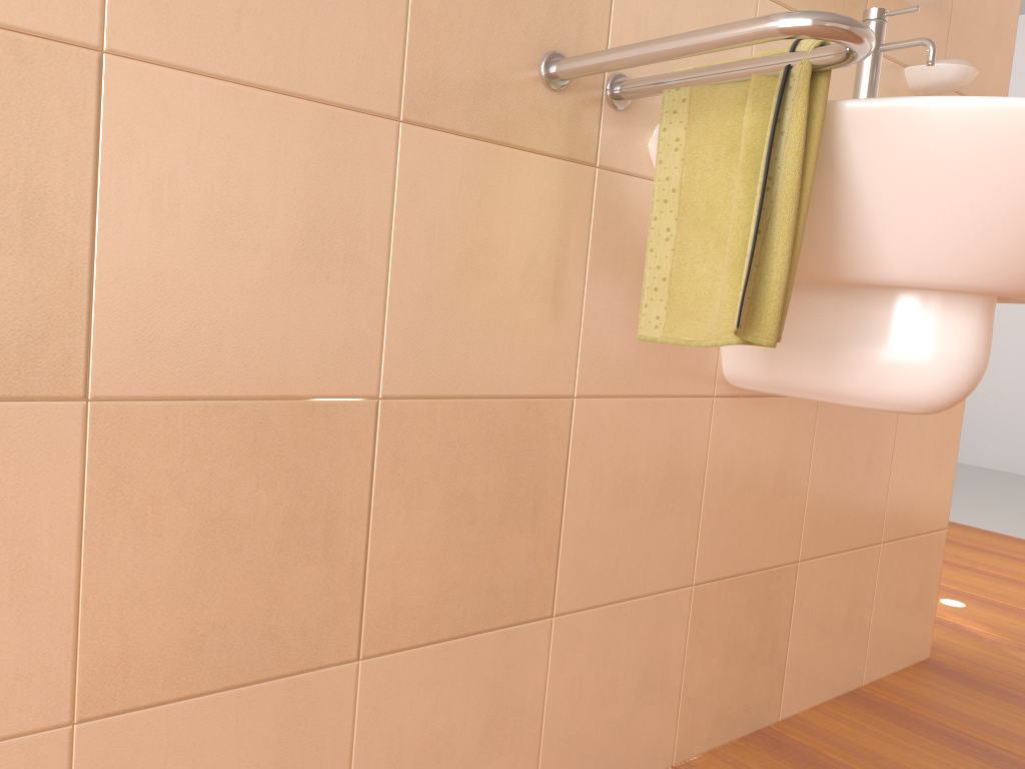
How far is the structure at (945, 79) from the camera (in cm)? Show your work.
Endpoints: (908, 85), (977, 69)
Physical size ≈ 11.4 cm
Apparent size = sqrt((977 - 908)^2 + (85 - 69)^2) = 71 px
Focal length ≈ 890 px
Distance from the camera = focal length * physical size / apparent size = 890 * 11.4 / 71 = 142.9 cm
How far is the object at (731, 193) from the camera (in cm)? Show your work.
Endpoints: (754, 75), (710, 347)
Physical size ≈ 28.4 cm
Apparent size = sqrt((754 - 710)^2 + (347 - 75)^2) = 276 px
Distance from the camera = focal length * physical size / apparent size = 890 * 28.4 / 276 = 91.6 cm
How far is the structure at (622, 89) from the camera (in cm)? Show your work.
Endpoints: (548, 87), (871, 30)
Physical size ≈ 32.1 cm
Apparent size = sqrt((871 - 548)^2 + (87 - 30)^2) = 328 px
Distance from the camera = focal length * physical size / apparent size = 890 * 32.1 / 328 = 87.1 cm
